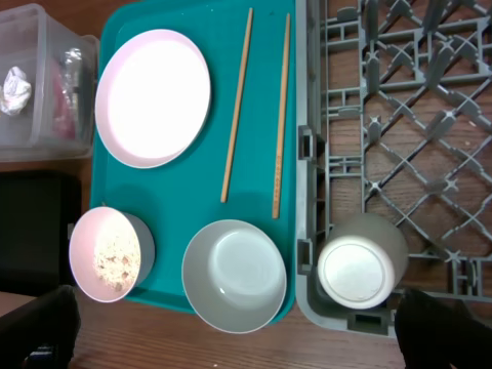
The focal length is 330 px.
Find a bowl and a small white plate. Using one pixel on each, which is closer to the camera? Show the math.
Bowl: pixel (233, 265), depth ≈ 39.5 cm
Small white plate: pixel (153, 95), depth ≈ 45.6 cm
Comparison: 39.5 < 45.6
Closer to the camera: bowl
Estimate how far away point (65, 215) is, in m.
0.479
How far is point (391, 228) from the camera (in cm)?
29.7
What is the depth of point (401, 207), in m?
0.332
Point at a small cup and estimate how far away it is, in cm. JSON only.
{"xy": [363, 259], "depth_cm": 24.0}
